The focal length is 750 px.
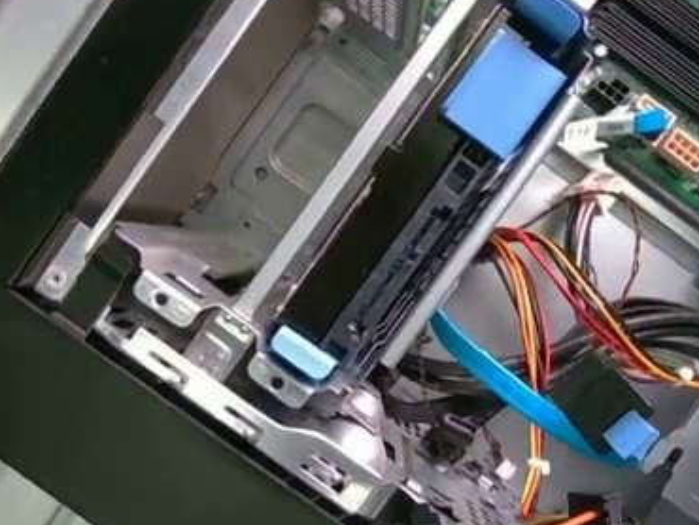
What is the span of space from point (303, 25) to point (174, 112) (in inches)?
6.26

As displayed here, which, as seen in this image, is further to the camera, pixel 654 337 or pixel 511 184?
pixel 654 337

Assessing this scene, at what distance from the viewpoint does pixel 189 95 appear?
18.2 cm

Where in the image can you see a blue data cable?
(541, 405)

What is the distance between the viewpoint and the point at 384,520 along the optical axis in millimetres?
183

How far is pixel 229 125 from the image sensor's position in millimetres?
317

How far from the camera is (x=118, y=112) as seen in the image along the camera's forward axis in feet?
0.579

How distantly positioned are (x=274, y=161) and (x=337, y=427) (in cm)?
16.2

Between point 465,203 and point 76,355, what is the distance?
10.3 centimetres

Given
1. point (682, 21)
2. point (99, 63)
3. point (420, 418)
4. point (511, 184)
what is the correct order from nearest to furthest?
point (99, 63) < point (511, 184) < point (420, 418) < point (682, 21)

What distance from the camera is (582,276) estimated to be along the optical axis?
276 millimetres

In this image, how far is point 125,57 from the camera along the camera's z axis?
176 millimetres

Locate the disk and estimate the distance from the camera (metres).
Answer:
[426,214], 0.194 metres

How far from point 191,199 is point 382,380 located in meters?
0.116

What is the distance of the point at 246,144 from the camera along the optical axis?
13.68 inches

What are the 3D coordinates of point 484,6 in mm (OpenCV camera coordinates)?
(35, -66, 192)

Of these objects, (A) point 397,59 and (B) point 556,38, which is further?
(A) point 397,59

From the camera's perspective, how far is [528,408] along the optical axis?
22.9 cm

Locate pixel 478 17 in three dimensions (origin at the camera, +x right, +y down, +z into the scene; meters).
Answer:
(0.034, -0.064, 0.193)
